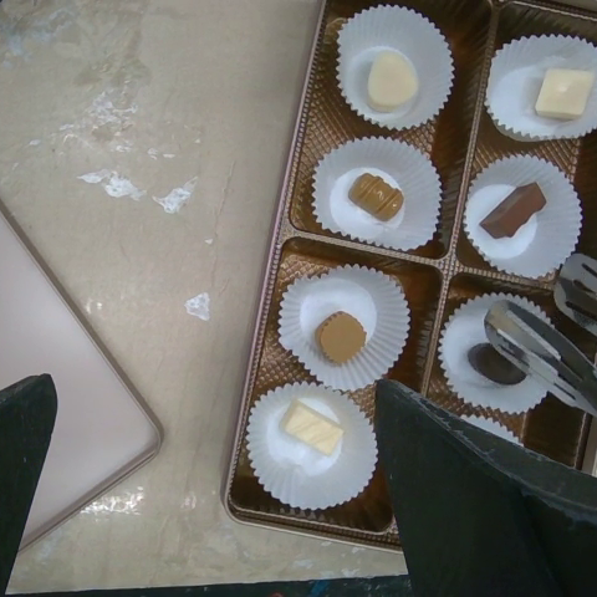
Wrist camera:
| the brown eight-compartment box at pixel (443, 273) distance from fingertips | 0.196 m |
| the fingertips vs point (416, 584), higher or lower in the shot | higher |
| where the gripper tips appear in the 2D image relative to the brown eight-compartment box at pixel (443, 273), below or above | below |
